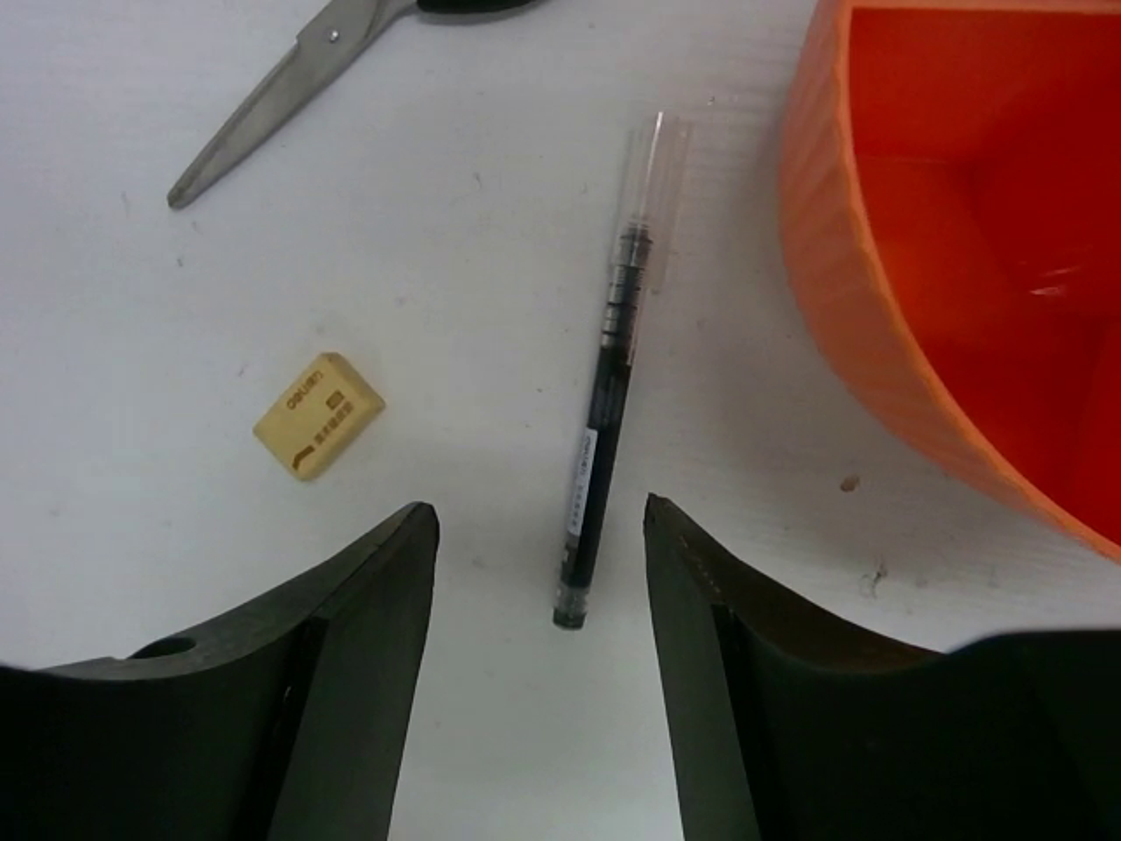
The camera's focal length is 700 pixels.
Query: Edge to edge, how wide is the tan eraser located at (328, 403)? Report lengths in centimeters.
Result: Approximately 2.3 cm
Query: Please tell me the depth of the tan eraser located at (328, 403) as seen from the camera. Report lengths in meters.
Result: Approximately 0.196 m
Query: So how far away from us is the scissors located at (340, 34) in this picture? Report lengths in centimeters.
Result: Approximately 19.2 cm
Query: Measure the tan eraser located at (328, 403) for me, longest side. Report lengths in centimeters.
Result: Approximately 3.4 cm
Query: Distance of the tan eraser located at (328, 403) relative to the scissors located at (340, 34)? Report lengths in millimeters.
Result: Approximately 104 mm
